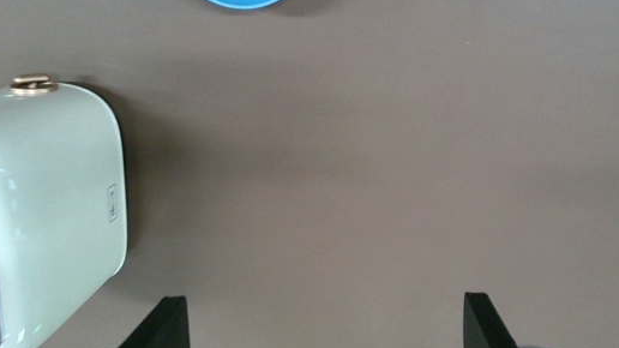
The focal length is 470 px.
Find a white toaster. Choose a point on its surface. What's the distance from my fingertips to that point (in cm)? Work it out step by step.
Where the fingertips would meet: pixel (328, 303), depth ≈ 16.4 cm
White toaster: pixel (48, 215), depth ≈ 39.4 cm
Ahead = object depth − fingertip depth = 39.4 − 16.4 = 23.0 cm
Right of the fingertips ≈ -25.4 cm
Down from the fingertips ≈ 1.3 cm
Total distance = √(ahead² + right² + down²) = √(23.0² + (-25.4)² + 1.3²) = 34.3 cm
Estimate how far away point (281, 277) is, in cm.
54.7
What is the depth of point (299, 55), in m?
0.470
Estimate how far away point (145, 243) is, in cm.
54.4
